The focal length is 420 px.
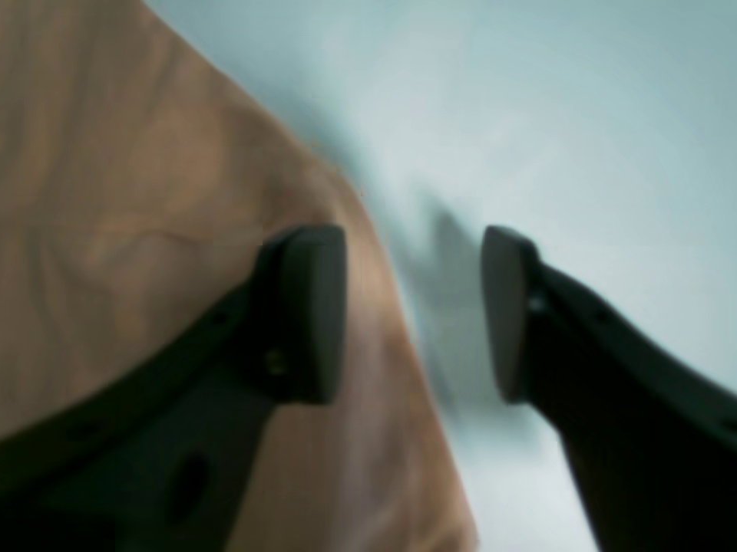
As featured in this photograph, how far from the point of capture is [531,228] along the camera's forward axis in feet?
0.514

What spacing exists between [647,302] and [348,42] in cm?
16.4

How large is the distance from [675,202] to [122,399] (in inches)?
7.12

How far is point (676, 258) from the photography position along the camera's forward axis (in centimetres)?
14.6

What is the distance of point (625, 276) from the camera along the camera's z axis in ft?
0.483

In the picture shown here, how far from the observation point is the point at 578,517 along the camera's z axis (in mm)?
137

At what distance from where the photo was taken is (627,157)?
0.155 metres

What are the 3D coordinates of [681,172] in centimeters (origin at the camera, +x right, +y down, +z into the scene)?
(12.1, -4.0, 15.1)

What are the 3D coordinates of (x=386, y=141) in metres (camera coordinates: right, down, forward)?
(0.008, -0.056, 0.176)

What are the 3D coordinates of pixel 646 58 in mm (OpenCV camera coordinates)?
(113, -89, 160)

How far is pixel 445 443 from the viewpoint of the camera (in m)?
0.142

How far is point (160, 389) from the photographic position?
6.8cm

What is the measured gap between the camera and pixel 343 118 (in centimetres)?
18.2

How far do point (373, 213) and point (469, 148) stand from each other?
0.155ft

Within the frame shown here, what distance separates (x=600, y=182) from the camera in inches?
6.11

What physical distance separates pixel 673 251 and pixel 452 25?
131 millimetres

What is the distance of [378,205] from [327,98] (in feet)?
0.181

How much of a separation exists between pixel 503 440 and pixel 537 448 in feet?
0.039
